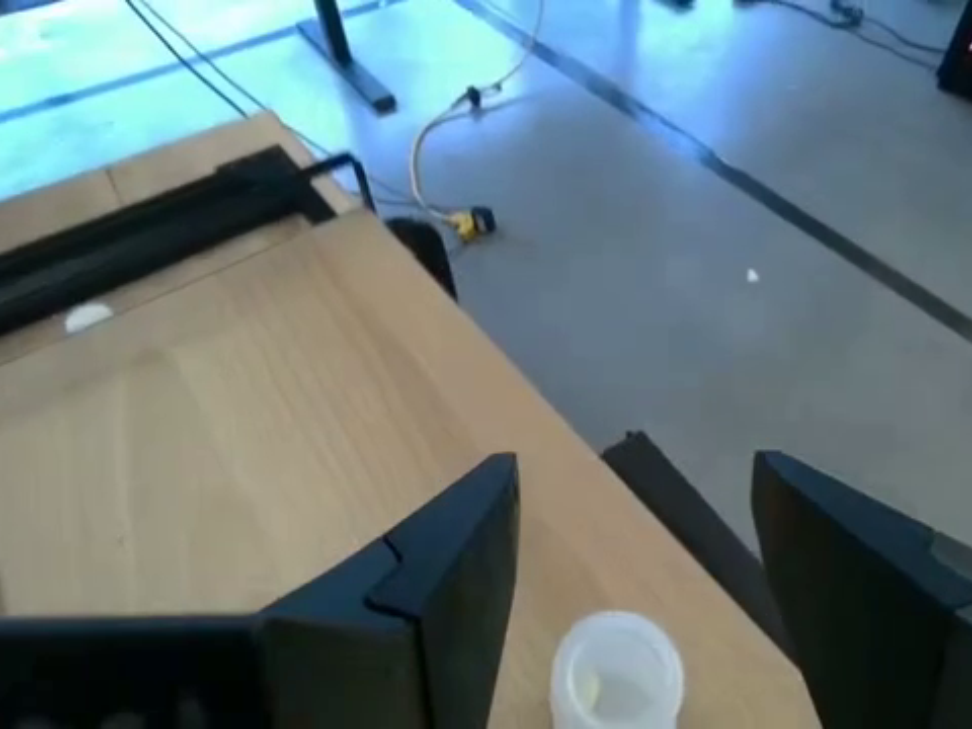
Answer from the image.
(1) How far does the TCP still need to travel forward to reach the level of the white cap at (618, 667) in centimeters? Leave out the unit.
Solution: 2.7
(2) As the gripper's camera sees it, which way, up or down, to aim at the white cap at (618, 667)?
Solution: down
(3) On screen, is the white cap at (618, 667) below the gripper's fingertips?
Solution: yes
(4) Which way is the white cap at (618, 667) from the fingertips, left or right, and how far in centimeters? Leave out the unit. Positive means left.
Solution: 0.2
